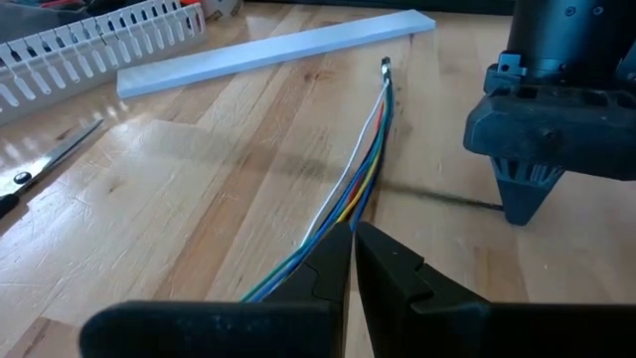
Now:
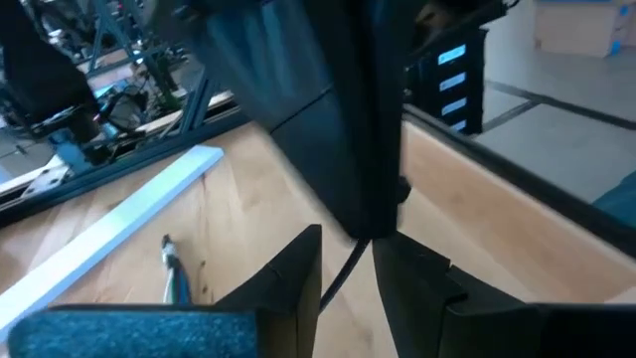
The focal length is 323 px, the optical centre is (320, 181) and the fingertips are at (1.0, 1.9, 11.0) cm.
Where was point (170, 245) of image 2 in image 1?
[389, 64]
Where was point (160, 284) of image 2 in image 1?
[375, 85]
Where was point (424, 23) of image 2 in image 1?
out of view
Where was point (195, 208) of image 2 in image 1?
[400, 53]
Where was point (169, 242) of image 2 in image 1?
[388, 62]
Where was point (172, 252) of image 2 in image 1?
[389, 69]
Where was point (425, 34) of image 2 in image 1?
out of view
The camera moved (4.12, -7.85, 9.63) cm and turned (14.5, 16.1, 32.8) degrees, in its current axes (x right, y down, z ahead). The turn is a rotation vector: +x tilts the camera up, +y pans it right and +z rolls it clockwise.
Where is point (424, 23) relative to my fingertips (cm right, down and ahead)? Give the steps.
Match in image 1: out of view, so can't triangulate
Depth by eye ~ 14.0 cm
Right of the camera = (x - centre x) * depth / focal length = (424 - 320) * 14.0 / 323 = 4.5 cm
Down from the camera = (y - centre y) * depth / focal length = (23 - 181) * 14.0 / 323 = -6.8 cm
Offset = (right, down, depth) - fingertips = (4.5, -6.8, 14.0) - (1.0, 1.9, 11.0) = (3.5, -8.7, 3.0) cm
Would the fingertips close on that exact spot? no
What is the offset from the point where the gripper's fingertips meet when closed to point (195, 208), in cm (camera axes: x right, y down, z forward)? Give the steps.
Match in image 1: (400, 53)
Lens distortion: small
With the camera's turn undone = (400, 53) rotated by (-14.5, -16.1, -32.8) degrees = (256, 141)
Disparity in y = 141 - 208 = -67 px
Pixels from centre = 141 - 181 = -40 px
Depth = (focal length * move down - pixels from centre * move ahead) / disparity = (323 * (-7.85) - (-40) * 9.63) / (-67) = (-2535.55 - (-385.2)) / (-67) = -2150.35 / (-67) = 32.1 cm
Right of the camera = (x - centre x) * depth / focal length = (195 - 320) * 32.1 / 323 = -12.4 cm
Down from the camera = (y - centre y) * depth / focal length = (208 - 181) * 32.1 / 323 = 2.7 cm
Offset = (right, down, depth) - fingertips = (-12.4, 2.7, 32.1) - (1.0, 1.9, 11.0) = (-13.4, 0.8, 21.1) cm
Would the fingertips close on that exact spot? no
